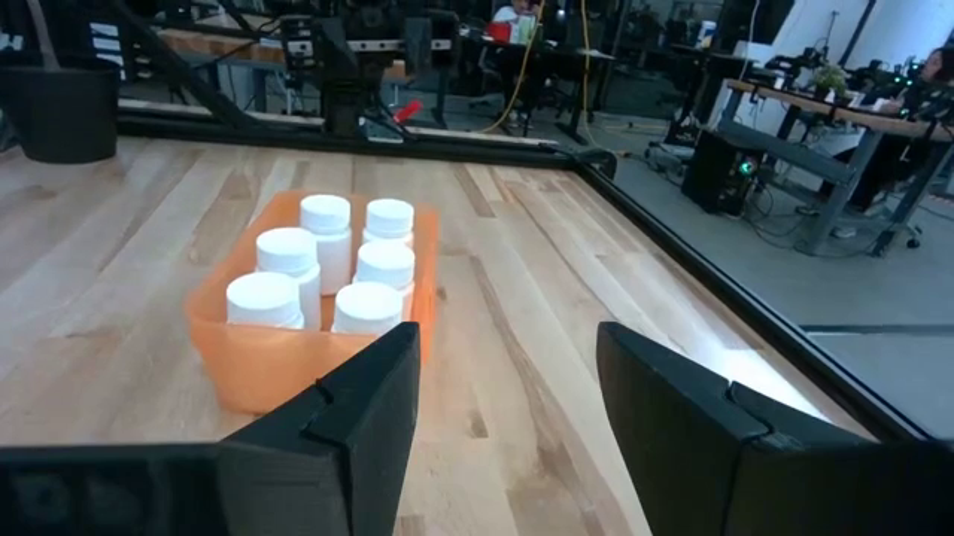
The TCP must translate sideways to align with the basket located at 266,362, by 0.113 m to the left.
Measured sideways from the fingers, the position of the white bottle located at 286,253 is 0.120 m to the left.
For the jaws to point directly at the basket located at 266,362, the camera frame direction is down.
The camera sees the basket located at 266,362 at a depth of 0.238 m.
From the fingertips, the distance to the cap located at 325,209 comes to 0.264 m.
Depth-wise, along the approach, the white bottle located at 286,253 lies in front of the fingers by 0.172 m.
